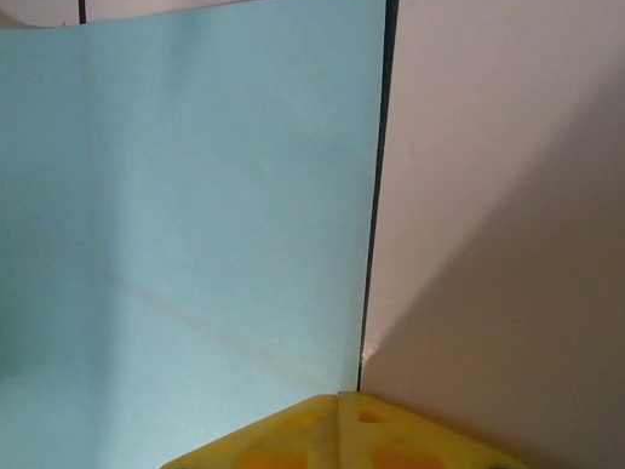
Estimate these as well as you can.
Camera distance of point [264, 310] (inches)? 4.1
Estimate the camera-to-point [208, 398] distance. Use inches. 4.9
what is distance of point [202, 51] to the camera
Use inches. 4.1
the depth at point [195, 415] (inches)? 5.2
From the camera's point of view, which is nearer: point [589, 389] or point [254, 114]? point [589, 389]
